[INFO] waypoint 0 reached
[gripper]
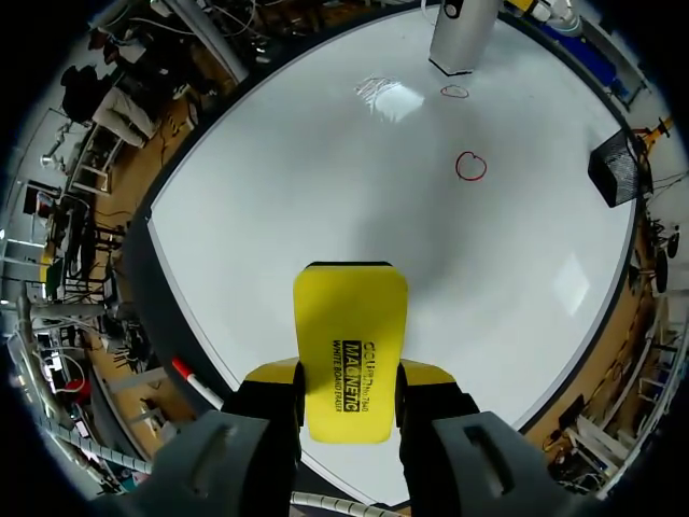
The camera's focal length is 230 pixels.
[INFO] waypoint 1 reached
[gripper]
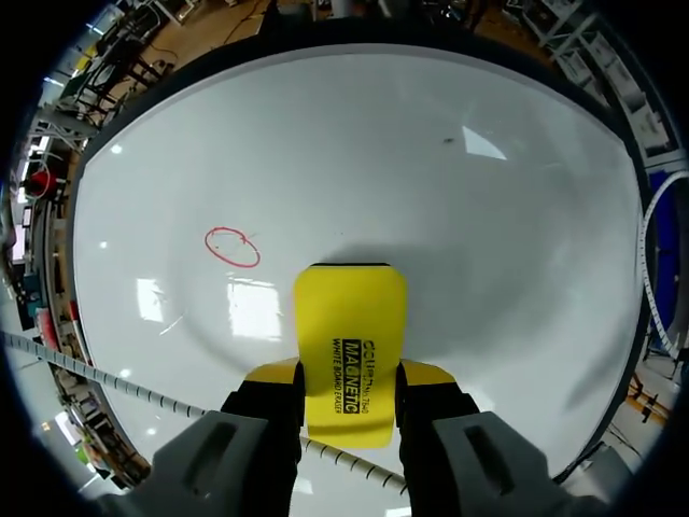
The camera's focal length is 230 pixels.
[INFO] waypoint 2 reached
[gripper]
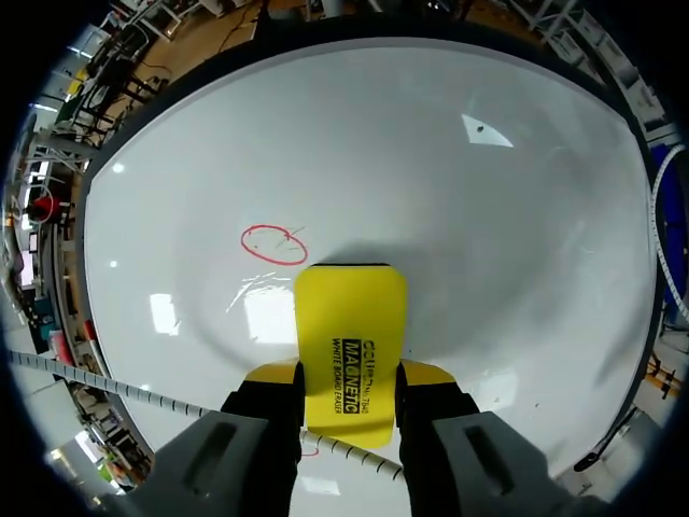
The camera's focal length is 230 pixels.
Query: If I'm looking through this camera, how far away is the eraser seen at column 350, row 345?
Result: 9.0 cm
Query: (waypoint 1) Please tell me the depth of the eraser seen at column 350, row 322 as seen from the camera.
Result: 9.0 cm
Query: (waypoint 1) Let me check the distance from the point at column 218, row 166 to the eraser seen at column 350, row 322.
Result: 13.3 cm
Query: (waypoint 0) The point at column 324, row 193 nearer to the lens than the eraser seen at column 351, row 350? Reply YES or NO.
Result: NO
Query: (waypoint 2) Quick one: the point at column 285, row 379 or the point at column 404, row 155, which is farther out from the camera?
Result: the point at column 404, row 155
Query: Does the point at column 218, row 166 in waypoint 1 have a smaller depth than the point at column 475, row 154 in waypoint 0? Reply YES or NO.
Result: YES
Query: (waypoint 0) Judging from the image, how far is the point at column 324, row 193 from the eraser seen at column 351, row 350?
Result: 16.5 cm
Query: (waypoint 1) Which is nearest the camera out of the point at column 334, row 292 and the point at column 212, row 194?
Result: the point at column 334, row 292
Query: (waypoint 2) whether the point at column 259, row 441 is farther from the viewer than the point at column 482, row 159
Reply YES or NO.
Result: NO
